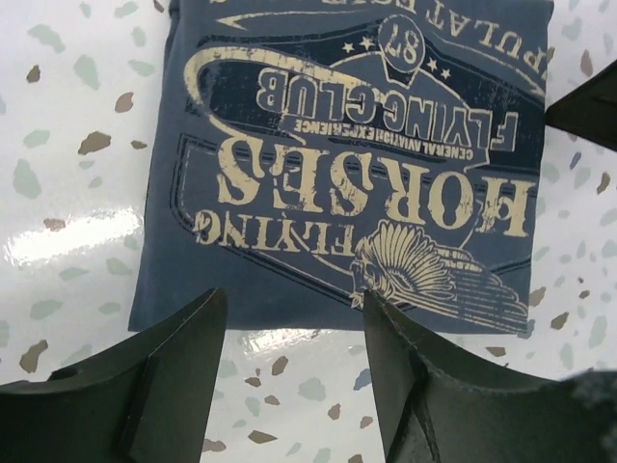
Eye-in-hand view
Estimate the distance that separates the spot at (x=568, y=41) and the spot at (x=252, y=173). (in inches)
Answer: 10.9 in
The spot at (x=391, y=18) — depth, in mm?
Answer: 231 mm
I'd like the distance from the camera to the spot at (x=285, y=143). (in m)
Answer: 0.218 m
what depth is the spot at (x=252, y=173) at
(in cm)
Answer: 21.1 cm
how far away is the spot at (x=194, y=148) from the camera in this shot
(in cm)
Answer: 19.8 cm
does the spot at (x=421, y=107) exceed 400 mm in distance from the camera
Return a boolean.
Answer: false
